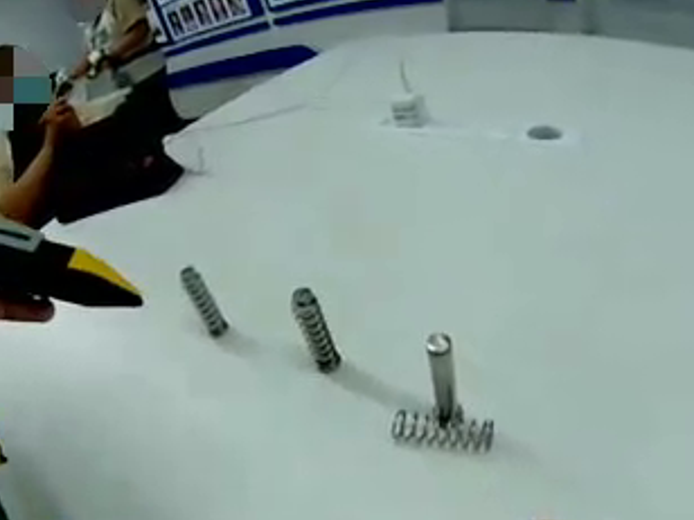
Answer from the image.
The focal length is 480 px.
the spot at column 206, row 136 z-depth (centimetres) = 80
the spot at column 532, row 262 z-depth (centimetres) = 32
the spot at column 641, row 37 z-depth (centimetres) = 79
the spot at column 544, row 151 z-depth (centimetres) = 45
